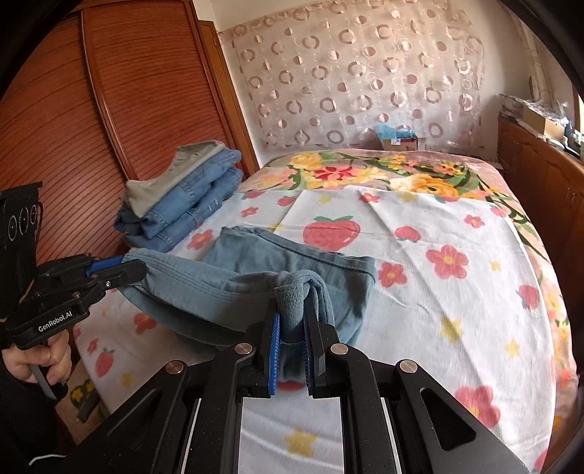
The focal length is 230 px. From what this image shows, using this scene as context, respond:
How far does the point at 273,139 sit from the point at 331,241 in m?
2.145

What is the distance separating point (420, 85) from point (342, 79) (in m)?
0.661

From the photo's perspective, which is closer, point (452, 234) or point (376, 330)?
point (376, 330)

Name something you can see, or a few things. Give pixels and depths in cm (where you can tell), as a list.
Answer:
- wooden wardrobe (109, 109)
- grey-green garment (163, 186): 36.2 cm

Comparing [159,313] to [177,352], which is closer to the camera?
[159,313]

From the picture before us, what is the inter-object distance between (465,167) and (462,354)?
1217 millimetres

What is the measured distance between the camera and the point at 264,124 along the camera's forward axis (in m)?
2.013

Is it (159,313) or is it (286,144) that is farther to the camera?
(286,144)

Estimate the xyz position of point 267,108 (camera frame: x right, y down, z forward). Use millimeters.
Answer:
(-219, -1385, 1881)

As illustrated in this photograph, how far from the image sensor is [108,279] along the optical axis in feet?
0.448

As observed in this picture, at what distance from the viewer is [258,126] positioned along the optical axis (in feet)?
6.728

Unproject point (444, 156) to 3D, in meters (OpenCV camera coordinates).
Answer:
(0.909, -0.562, 1.025)

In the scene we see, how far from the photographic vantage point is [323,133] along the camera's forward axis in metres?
1.881

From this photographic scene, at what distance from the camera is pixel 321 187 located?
40.64 inches

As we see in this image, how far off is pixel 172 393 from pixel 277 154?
2407mm

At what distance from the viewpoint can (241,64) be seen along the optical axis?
1588 millimetres

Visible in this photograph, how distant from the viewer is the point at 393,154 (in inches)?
45.31

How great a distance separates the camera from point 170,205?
1.185ft
